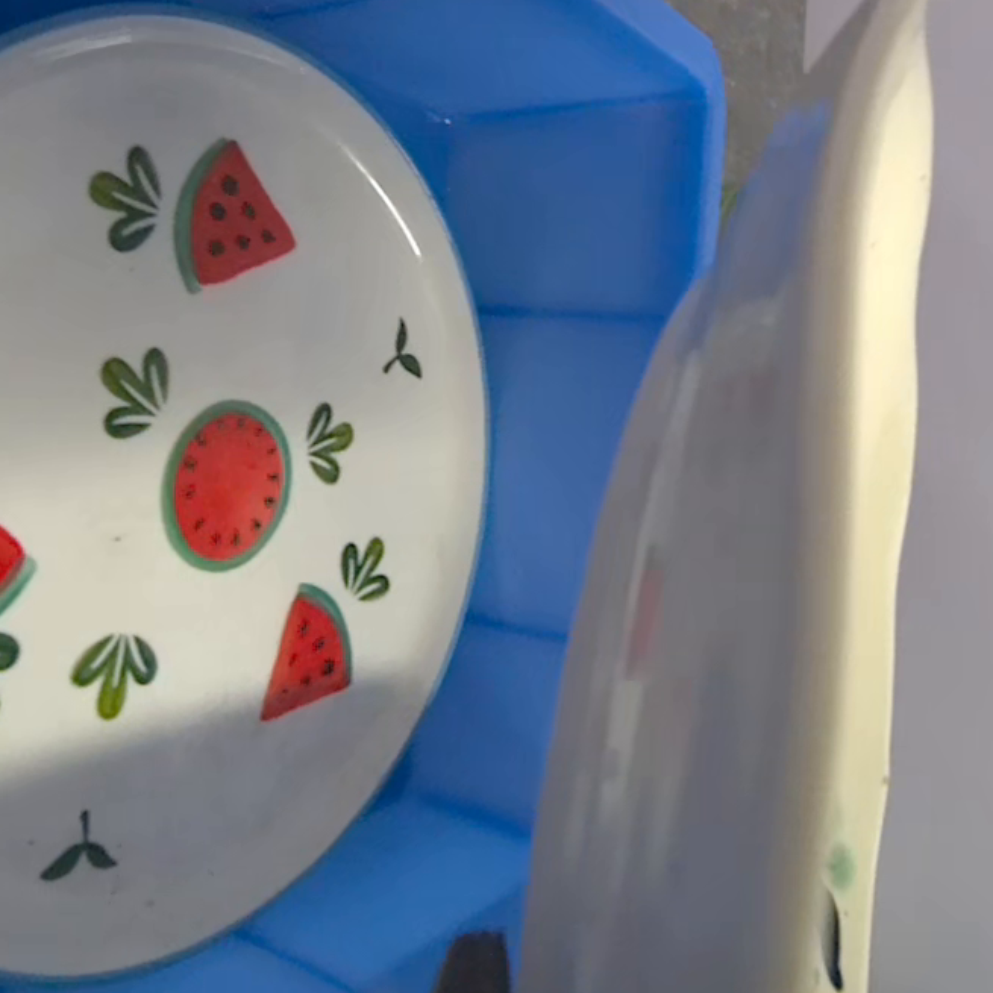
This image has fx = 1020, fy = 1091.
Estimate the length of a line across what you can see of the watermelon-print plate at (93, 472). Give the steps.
True span ≈ 18.9 cm
Opposite edges: (93, 15), (93, 974)
Span in pixels = 974 - 15 = 959 px
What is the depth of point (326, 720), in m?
0.29
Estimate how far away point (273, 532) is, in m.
0.27
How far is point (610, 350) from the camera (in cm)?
31.0
